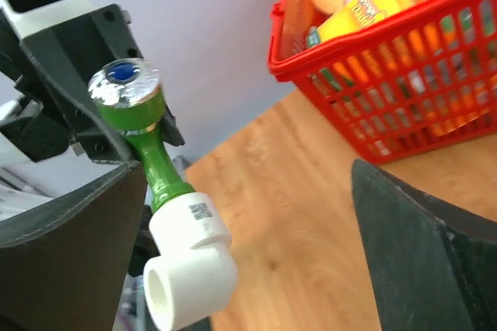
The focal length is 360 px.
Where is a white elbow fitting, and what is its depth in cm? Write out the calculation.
Position in the image: (188, 275)
Opposite edges: (144, 269), (229, 252)
Size in the image = √((229 - 144)² + (269 - 252)²) = 87 px
Real size ≈ 4.1 cm
Distance = focal length · real size / size in the image = 360 · 4.1 / 87 = 17.0 cm
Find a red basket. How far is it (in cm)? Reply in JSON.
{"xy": [397, 122], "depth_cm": 45.1}
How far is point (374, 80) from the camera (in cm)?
40.3
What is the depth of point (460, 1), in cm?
30.9
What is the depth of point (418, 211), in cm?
9.0
